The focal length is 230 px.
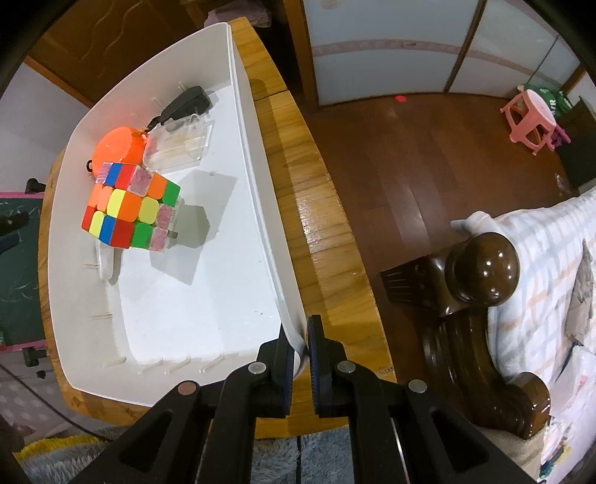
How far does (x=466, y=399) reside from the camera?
33.4 centimetres

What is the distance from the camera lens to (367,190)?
827mm

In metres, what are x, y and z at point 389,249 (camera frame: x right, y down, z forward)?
(0.318, -0.050, 0.793)

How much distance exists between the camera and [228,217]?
0.18m

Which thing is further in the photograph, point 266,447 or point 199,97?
point 199,97

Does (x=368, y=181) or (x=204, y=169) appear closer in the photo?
(x=204, y=169)

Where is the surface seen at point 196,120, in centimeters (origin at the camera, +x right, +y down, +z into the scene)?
(-10.8, -14.7, 18.6)

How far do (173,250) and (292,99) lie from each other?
18.8cm

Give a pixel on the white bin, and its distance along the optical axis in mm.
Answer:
(261, 194), 100 mm

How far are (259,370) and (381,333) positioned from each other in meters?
0.11

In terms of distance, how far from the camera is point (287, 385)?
0.247 ft

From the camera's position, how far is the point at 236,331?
0.572ft

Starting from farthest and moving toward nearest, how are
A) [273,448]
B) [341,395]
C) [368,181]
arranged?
[368,181], [273,448], [341,395]

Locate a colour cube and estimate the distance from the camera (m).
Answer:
[130,209], 0.115 m

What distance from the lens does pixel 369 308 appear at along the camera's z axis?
16.2 centimetres

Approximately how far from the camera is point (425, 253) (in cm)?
77.3

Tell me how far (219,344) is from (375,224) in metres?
0.75

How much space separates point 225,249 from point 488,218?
0.40 m

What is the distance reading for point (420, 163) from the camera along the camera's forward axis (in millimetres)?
810
